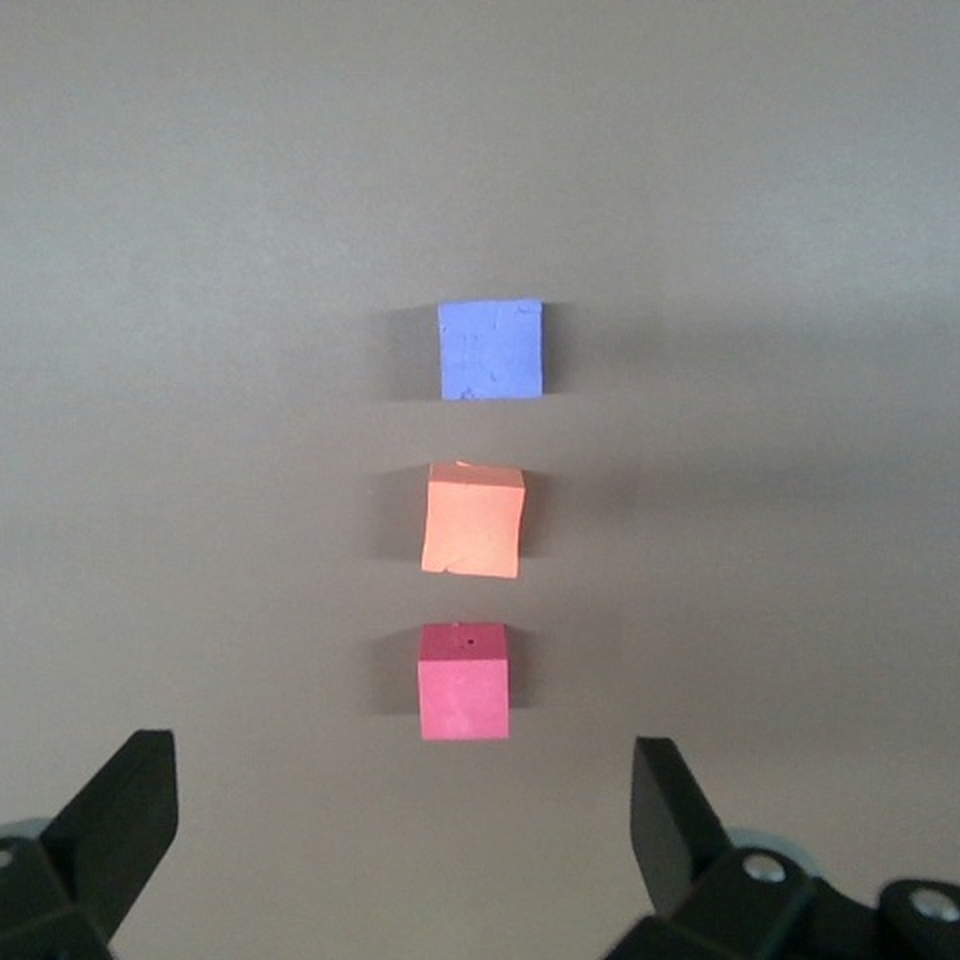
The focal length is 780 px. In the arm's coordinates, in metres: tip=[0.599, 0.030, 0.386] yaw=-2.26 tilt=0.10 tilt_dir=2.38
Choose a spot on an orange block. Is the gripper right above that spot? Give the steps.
Orange block: at (477, 501)
Where the gripper would land: (441, 491)
Gap right in the picture ≈ 0.021 m
Gap up in the picture ≈ -0.007 m
Picture right, in the arm's axes = (cos(yaw), sin(yaw)) = (cos(-2.26), sin(-2.26)) = (-0.636, -0.772)
Picture up, in the arm's axes = (-sin(yaw), cos(yaw)) = (0.772, -0.636)
Move = gap right · picture right + gap up · picture up = 0.021 · (-0.636, -0.772) + (-0.007) · (0.772, -0.636) = (-0.019, -0.012) m
Goal = tip + move = (0.599, 0.030) + (-0.019, -0.012) = (0.580, 0.018) m
Distance to move = √((-0.019)² + (-0.012)²) = 0.022 m
Lined up (within 0.02 m)? 0.022 ≥ 0.02, so no
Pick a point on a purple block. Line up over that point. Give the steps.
Purple block: at (491, 339)
Where the gripper would land: (441, 491)
Gap right in the picture ≈ 0.032 m
Gap up in the picture ≈ 0.094 m
Picture right, in the arm's axes = (cos(yaw), sin(yaw)) = (cos(-2.26), sin(-2.26)) = (-0.636, -0.772)
Picture up, in the arm's axes = (-sin(yaw), cos(yaw)) = (0.772, -0.636)
Move = gap right · picture right + gap up · picture up = 0.032 · (-0.636, -0.772) + 0.094 · (0.772, -0.636) = (0.052, -0.084) m
Goal = tip + move = (0.599, 0.030) + (0.052, -0.084) = (0.651, -0.054) m
Distance to move = √(0.052² + (-0.084)²) = 0.099 m
Lined up to begin with (within 0.02 m)? 0.099 ≥ 0.02, so no
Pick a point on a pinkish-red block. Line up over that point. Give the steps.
Pinkish-red block: at (463, 669)
Where the gripper would land: (441, 491)
Gap right in the picture ≈ 0.011 m
Gap up in the picture ≈ -0.122 m
Picture right, in the arm's axes = (cos(yaw), sin(yaw)) = (cos(-2.26), sin(-2.26)) = (-0.636, -0.772)
Picture up, in the arm's axes = (-sin(yaw), cos(yaw)) = (0.772, -0.636)
Move = gap right · picture right + gap up · picture up = 0.011 · (-0.636, -0.772) + (-0.122) · (0.772, -0.636) = (-0.101, 0.069) m
Goal = tip + move = (0.599, 0.030) + (-0.101, 0.069) = (0.498, 0.099) m
Distance to move = √((-0.101)² + 0.069²) = 0.122 m
Lined up to begin with (within 0.02 m)? 0.122 ≥ 0.02, so no
